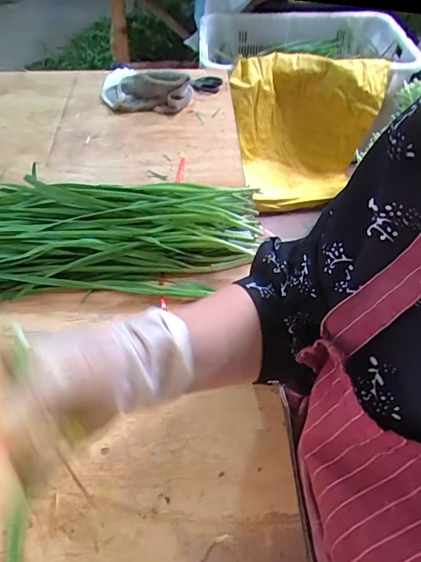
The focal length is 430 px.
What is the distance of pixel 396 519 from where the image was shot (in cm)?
21.3

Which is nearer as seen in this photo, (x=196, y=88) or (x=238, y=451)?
(x=238, y=451)

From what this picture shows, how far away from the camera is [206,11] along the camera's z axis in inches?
76.74

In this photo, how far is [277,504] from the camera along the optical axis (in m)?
0.360

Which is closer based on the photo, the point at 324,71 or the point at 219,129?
the point at 219,129

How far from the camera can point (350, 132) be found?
5.098 ft

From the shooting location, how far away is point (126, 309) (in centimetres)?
49.4

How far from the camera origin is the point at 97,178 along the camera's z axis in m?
0.674

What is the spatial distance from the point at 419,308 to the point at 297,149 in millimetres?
1427

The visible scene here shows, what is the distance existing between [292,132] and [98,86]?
0.812m

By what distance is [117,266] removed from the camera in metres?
0.507

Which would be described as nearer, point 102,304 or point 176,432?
point 176,432

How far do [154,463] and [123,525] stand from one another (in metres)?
0.053

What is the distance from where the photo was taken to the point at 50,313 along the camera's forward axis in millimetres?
485

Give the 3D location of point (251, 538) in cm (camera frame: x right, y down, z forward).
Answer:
(3.3, 20.5, 34.3)

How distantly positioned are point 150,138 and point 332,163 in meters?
1.032

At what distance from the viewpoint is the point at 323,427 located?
0.245m

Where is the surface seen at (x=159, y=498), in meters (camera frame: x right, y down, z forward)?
(-0.043, 0.182, 0.361)

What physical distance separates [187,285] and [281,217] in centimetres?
97.6

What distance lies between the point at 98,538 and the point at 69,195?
0.370 m

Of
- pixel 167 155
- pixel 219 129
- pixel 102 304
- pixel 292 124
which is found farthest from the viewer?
pixel 292 124

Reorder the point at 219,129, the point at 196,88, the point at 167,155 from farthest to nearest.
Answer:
the point at 196,88 → the point at 219,129 → the point at 167,155

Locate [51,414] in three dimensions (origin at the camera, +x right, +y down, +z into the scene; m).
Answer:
(-0.069, 0.058, 0.187)
